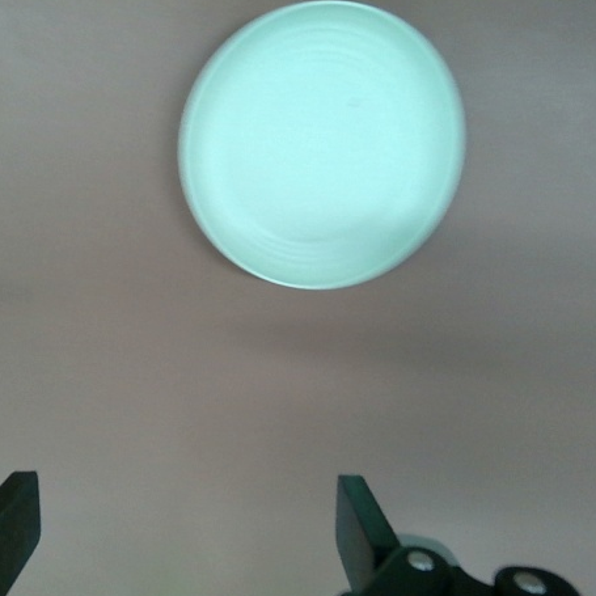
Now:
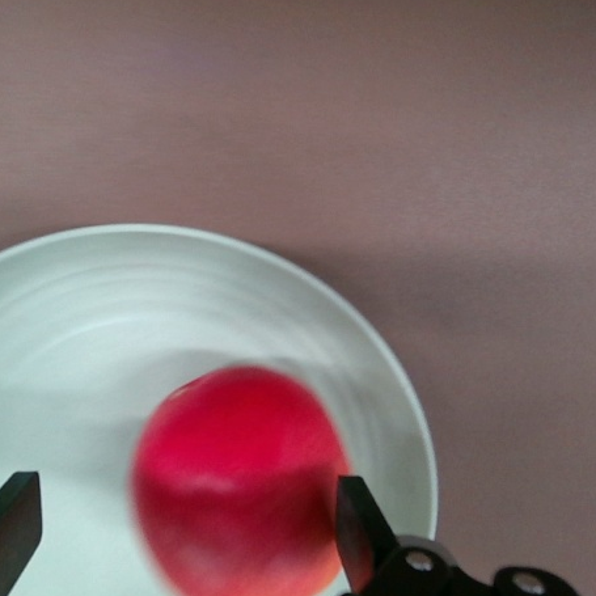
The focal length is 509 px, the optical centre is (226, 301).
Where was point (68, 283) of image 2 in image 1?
[287, 38]
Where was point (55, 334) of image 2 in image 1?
[277, 68]
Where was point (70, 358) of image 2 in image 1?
[282, 81]
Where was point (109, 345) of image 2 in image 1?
[302, 74]
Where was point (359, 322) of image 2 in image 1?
[430, 55]
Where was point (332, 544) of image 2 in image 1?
on the gripper
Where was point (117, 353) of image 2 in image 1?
[306, 78]
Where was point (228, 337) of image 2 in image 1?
[362, 69]
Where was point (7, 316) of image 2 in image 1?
[256, 56]
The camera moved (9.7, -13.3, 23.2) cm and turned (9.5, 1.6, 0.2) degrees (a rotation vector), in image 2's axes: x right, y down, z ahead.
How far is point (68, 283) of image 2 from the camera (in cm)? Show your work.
In image 1: (287, 38)
Lens distortion: small
Without the rotation = (287, 38) rotated by (-9.5, -1.6, -0.2) degrees = (268, 138)
Shift in x = 268 - 68 = 200 px
Pixels from centre = 268 - 226 = 42 px
Depth = (focal length * move right - pixels from centre * move ahead) / shift = (509 * 9.7 - 42 * 23.2) / 200 = (4937.3 - 974.4) / 200 = 3962.9 / 200 = 19.8 cm
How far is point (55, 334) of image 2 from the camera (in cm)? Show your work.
In image 1: (277, 68)
Lens distortion: small
Without the rotation = (277, 68) rotated by (-9.5, -1.6, -0.2) degrees = (259, 164)
Shift in x = 259 - 55 = 204 px
Pixels from centre = 259 - 226 = 33 px
Depth = (focal length * move right - pixels from centre * move ahead) / shift = (509 * 9.7 - 33 * 23.2) / 204 = (4937.3 - 765.6) / 204 = 4171.7 / 204 = 20.4 cm
